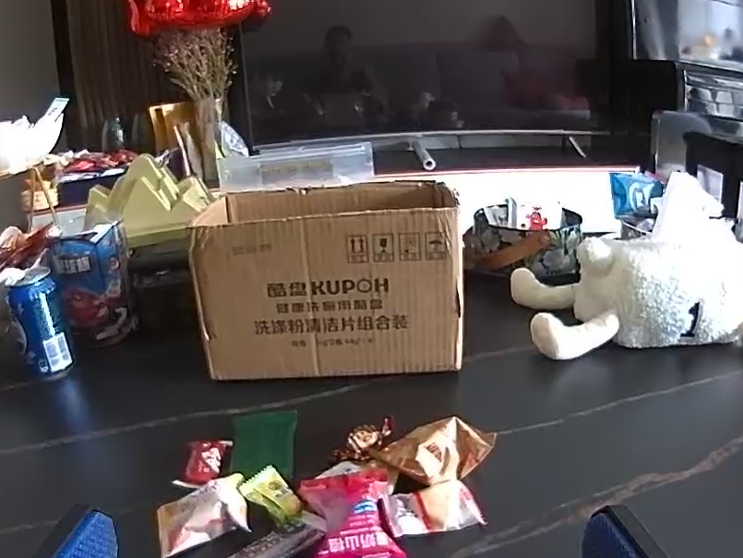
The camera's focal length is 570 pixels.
Out of the brown packet located at 445,450 and the TV, which is bigger in real life?

The TV

In the frame, which way do you look from the TV to find the box located at 332,279: down or up?

Down

Does the TV have to move farther from or closer to the camera to get to the pink packet located at 353,550?

Closer

